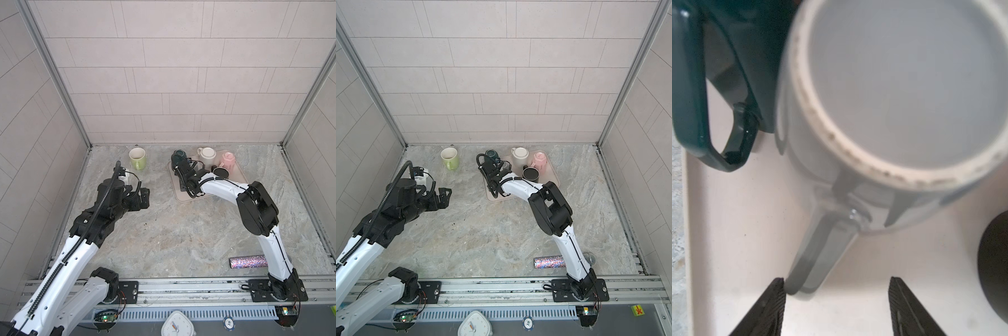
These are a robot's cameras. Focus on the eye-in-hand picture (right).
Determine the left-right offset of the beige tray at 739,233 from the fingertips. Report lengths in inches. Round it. left 3 in
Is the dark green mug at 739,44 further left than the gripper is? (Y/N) Y
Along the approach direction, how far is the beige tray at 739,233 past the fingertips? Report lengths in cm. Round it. about 4 cm
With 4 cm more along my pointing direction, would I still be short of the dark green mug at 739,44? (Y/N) N
